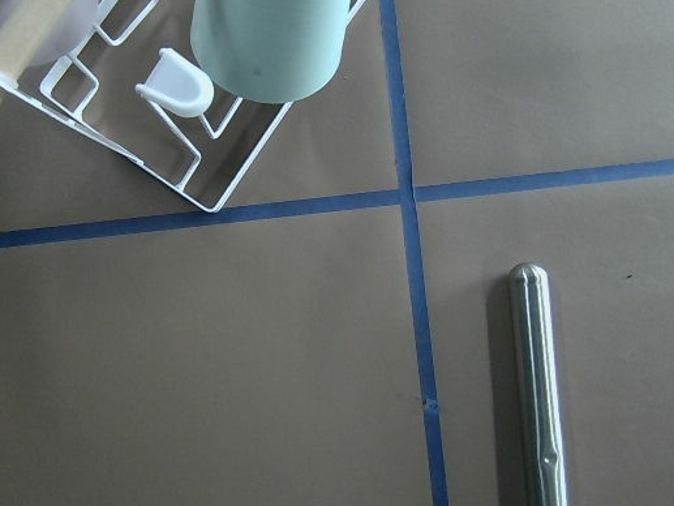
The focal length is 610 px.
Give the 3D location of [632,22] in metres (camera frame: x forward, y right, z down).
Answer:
(0.392, 0.188, -0.147)

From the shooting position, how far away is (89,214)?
373mm

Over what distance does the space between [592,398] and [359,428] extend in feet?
0.492

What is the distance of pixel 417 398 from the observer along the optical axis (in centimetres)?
38.6

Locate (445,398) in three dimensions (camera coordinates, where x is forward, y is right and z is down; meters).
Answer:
(0.387, 0.068, 0.092)

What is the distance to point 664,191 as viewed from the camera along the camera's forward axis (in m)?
0.394

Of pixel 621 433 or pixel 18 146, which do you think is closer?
pixel 18 146

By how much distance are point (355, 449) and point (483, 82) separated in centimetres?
24.5

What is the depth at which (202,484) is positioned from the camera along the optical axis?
37.8 centimetres

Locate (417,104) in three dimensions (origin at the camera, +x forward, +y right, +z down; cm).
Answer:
(38.4, 5.1, -9.3)

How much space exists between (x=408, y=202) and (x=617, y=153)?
0.449 ft

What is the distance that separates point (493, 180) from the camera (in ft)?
1.273

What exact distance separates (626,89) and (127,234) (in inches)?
12.95

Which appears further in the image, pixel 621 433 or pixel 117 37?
pixel 621 433

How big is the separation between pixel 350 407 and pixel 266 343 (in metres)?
0.066

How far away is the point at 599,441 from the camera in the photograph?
39.3cm

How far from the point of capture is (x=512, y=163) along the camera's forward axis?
1.274 ft

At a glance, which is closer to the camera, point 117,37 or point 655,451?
point 117,37

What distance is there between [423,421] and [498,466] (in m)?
0.056

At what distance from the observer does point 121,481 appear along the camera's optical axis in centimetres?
37.5

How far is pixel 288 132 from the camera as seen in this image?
1.246 feet
